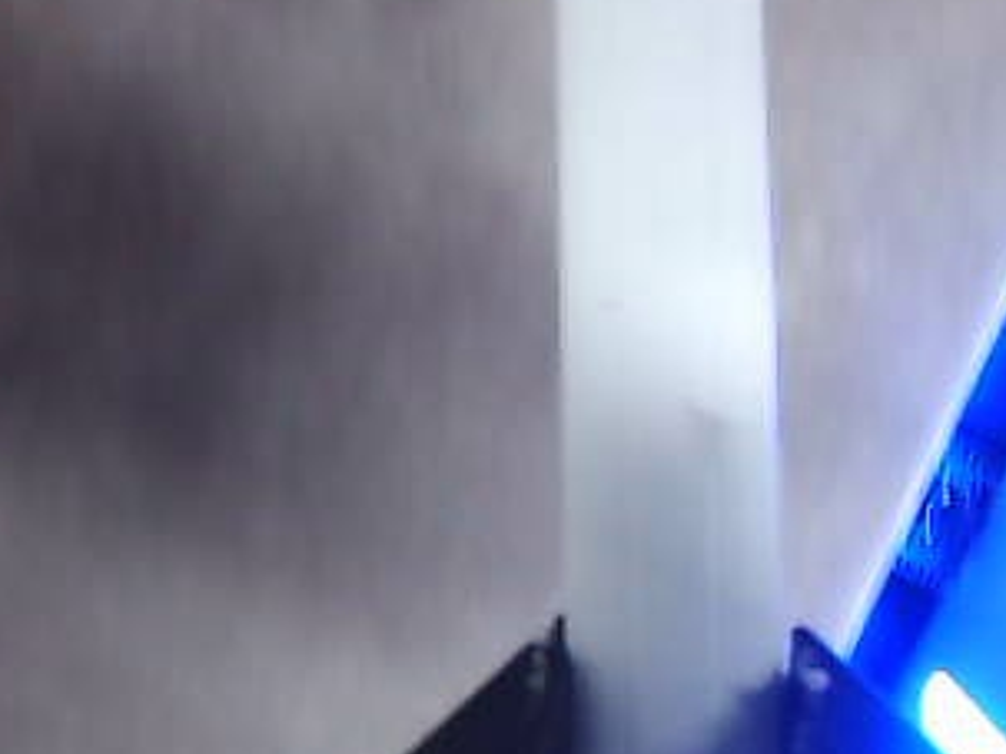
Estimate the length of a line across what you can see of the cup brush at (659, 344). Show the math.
Actual span ≈ 1.7 cm
Opposite edges: (561, 346), (774, 342)
Span in pixels = sqrt((774 - 561)^2 + (346 - 342)^2) = 213 px
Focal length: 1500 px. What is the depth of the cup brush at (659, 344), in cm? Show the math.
Distance = focal length * actual span / span in pixels = 1500 * 1.7 / 213 = 12.0 cm
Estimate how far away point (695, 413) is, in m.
0.114
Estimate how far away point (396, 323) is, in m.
0.232
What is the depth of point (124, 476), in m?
0.227
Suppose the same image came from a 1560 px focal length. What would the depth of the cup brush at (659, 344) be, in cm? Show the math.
Distance = focal length * actual span / span in pixels = 1560 * 1.7 / 213 = 12.5 cm
